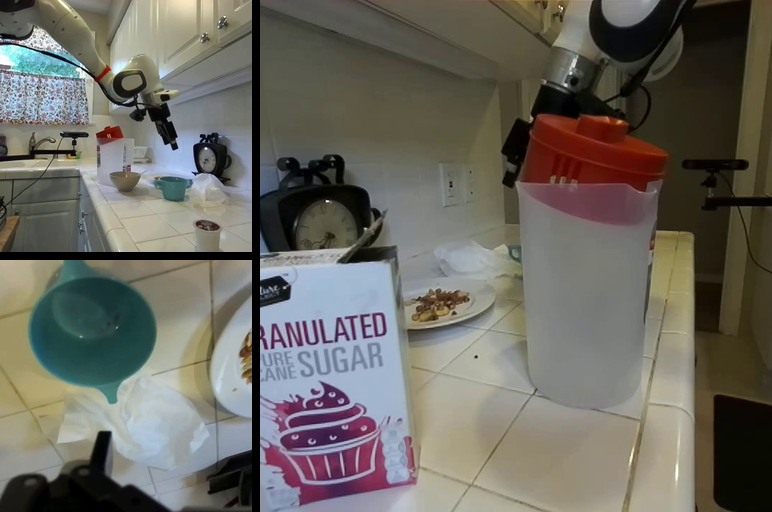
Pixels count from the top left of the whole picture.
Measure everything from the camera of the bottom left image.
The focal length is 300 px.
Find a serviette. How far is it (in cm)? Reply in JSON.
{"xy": [158, 428], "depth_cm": 36.9}
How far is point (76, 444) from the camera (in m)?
0.402
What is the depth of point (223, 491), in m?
0.556
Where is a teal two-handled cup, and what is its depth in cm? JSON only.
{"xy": [91, 333], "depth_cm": 29.1}
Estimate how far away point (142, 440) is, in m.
0.375
